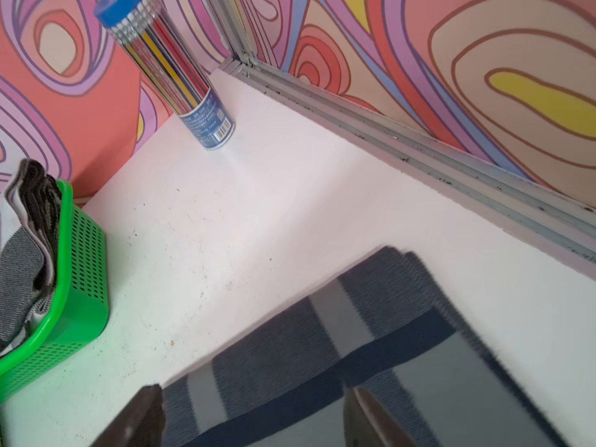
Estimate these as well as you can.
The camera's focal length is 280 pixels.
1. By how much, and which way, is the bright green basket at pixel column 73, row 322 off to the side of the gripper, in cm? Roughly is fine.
Left 23 cm.
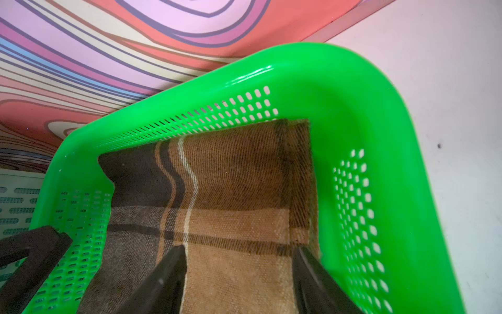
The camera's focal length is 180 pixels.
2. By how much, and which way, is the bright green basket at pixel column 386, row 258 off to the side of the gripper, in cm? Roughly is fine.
Right 7 cm.
